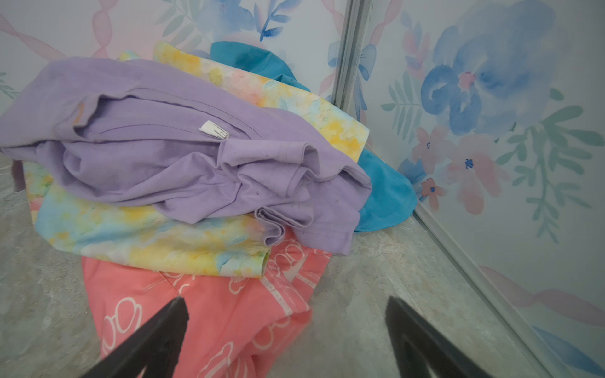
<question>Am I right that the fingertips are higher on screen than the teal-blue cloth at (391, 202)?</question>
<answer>No.</answer>
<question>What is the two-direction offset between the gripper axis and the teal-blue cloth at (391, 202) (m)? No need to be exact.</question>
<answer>To line the gripper up with the teal-blue cloth at (391, 202) in its own frame, it should move 0.15m to the right and 0.06m down.</answer>
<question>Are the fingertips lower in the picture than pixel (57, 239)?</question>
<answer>Yes.</answer>
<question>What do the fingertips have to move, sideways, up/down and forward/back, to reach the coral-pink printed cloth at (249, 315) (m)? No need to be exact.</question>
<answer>For the tool tip to get to the coral-pink printed cloth at (249, 315), move it 0.02m to the left, 0.05m down and 0.03m forward.</answer>
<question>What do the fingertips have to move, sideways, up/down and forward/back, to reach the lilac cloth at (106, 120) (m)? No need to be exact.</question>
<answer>For the tool tip to get to the lilac cloth at (106, 120), move it 0.16m to the left, 0.05m up and 0.14m forward.</answer>
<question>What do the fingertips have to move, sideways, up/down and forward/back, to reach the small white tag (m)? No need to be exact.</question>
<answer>For the tool tip to get to the small white tag, move it 0.08m to the left, 0.04m up and 0.16m forward.</answer>
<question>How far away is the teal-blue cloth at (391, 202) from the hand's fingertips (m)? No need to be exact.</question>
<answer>The distance from the fingertips to the teal-blue cloth at (391, 202) is 0.25m.</answer>
